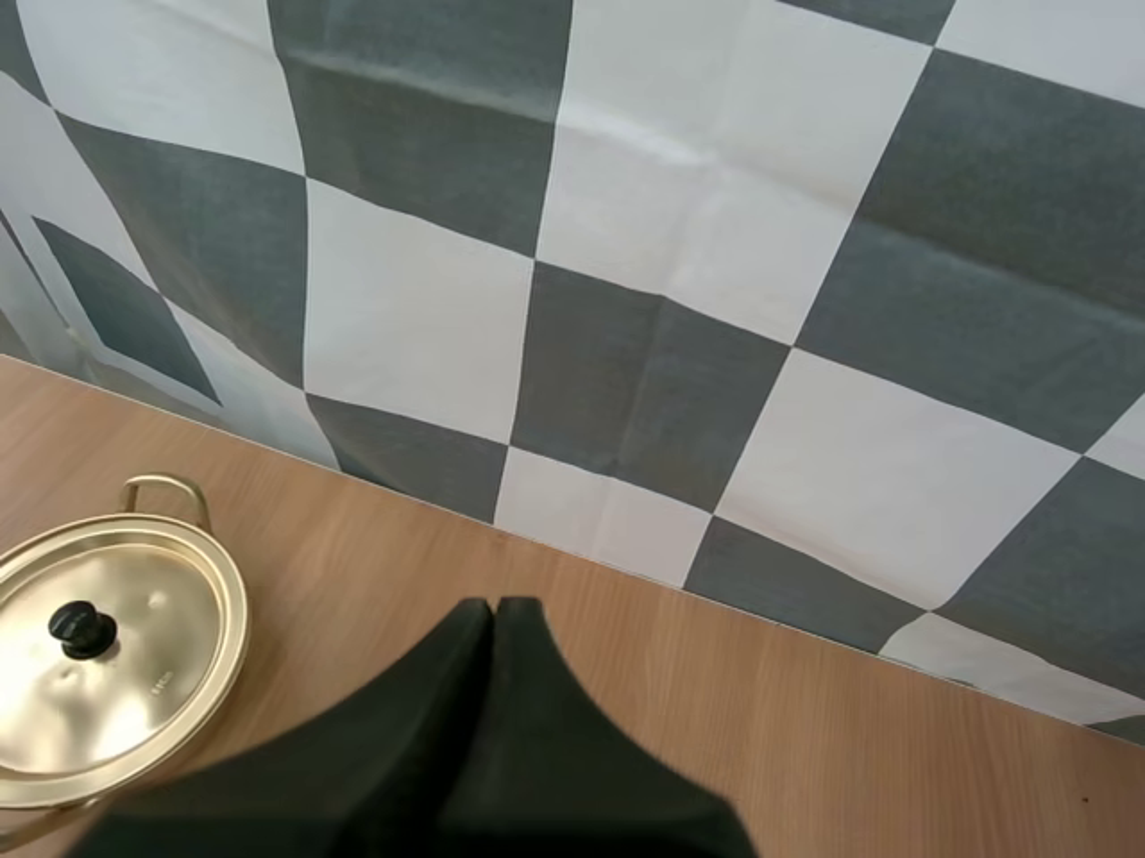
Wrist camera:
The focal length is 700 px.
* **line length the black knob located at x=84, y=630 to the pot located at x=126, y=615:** 2.9 cm
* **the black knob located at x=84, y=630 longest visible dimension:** 3.3 cm
